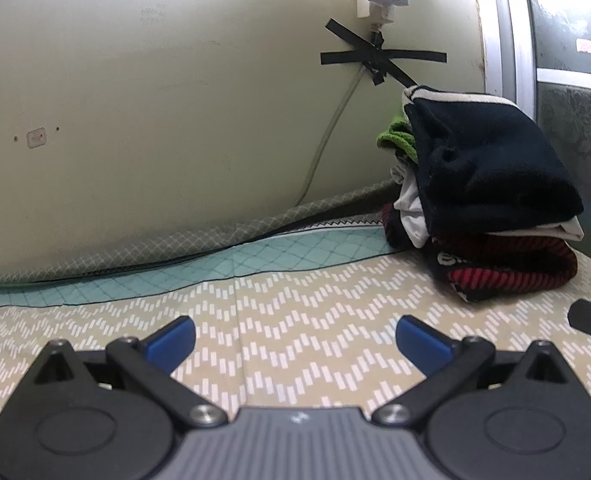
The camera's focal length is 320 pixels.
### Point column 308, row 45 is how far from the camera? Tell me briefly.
37.8cm or so.

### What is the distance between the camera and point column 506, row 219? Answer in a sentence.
It's about 24.8cm away.

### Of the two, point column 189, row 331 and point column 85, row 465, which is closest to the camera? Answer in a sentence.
Point column 85, row 465 is the nearer one.

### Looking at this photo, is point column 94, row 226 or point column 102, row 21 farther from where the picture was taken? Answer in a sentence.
It would be point column 94, row 226.

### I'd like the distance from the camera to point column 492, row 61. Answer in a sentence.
The camera is 43.5cm from point column 492, row 61.

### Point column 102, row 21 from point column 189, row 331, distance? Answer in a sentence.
I'd say 42.1cm.

